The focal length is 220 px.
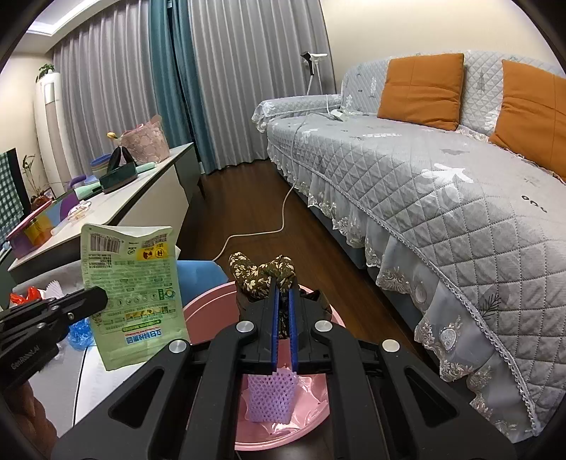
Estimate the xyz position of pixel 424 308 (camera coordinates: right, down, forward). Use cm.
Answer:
(27.3, 14.8, 33.5)

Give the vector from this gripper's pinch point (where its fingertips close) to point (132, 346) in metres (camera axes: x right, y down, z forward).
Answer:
(-0.130, 0.061, 0.005)

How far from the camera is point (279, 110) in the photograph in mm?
1459

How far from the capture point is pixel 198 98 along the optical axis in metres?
1.678

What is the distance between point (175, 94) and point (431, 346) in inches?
92.83

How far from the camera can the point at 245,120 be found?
192.4 centimetres

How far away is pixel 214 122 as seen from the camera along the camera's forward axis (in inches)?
73.03

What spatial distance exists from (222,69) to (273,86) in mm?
550

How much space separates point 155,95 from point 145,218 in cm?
188.3

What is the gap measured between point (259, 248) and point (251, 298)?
75.7 cm

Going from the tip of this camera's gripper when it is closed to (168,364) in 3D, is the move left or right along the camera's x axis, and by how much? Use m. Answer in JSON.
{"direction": "left", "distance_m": 0.039}

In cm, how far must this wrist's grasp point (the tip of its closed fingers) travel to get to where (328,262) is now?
64.2

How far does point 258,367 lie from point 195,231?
1.117 m

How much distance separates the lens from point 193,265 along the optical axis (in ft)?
1.369

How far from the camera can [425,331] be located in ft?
0.936

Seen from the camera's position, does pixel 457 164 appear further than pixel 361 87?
No

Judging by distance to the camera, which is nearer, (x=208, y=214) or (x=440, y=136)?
(x=440, y=136)

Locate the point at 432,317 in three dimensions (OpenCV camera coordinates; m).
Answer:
(0.249, 0.143, 0.279)

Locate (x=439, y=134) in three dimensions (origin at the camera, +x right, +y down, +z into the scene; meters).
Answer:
(0.511, -0.317, 0.516)

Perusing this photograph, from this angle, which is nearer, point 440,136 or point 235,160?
point 440,136

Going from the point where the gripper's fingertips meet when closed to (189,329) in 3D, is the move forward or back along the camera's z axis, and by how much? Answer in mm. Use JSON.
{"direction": "forward", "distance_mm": 160}

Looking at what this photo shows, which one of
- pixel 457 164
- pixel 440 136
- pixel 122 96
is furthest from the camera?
pixel 122 96

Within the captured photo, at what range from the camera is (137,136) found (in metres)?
0.691

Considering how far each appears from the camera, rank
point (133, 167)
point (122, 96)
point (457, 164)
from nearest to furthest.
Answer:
point (457, 164) < point (133, 167) < point (122, 96)

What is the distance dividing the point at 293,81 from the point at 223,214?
63.79 inches

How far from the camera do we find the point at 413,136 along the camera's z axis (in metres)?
0.493

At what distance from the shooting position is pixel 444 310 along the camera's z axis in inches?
10.20
